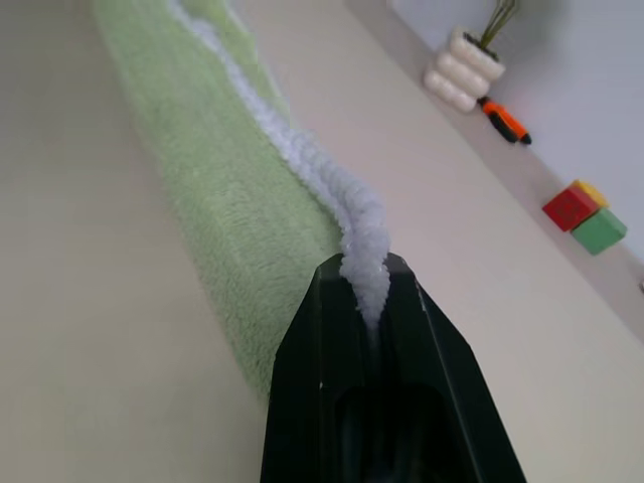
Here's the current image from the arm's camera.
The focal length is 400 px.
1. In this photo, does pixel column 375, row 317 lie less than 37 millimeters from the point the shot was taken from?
No
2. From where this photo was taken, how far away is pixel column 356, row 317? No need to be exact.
67 millimeters
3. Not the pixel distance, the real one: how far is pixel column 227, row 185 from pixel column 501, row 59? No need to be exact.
678 millimeters
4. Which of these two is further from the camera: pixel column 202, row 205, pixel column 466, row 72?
Pixel column 466, row 72
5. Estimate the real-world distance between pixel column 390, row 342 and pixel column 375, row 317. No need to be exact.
6 millimeters
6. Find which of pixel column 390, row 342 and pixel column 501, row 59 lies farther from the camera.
Pixel column 501, row 59
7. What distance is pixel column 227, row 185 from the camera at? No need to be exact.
114 millimeters
